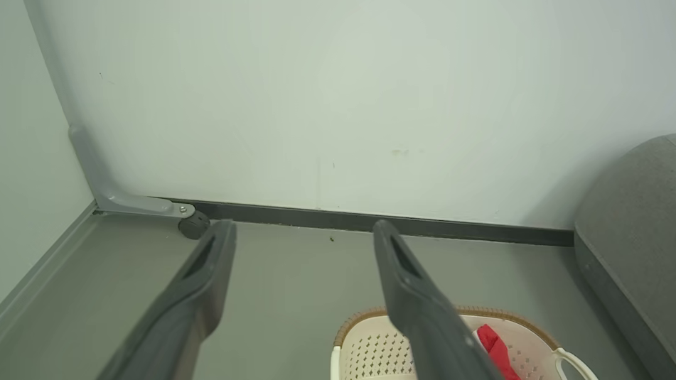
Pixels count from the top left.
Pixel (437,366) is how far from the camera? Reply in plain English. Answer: 8.1 cm from the camera.
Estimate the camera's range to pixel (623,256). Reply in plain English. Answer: I'd say 58.9 cm.
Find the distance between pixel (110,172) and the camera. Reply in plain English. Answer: Around 71.3 cm.
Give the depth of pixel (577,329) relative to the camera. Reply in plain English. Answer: Depth: 63.8 cm.
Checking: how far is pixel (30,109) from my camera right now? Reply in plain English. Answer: I'd estimate 52.7 cm.
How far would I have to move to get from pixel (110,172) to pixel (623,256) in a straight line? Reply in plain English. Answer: They're about 99.1 cm apart.
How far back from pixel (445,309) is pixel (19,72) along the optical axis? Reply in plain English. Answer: My estimate is 40.8 cm.
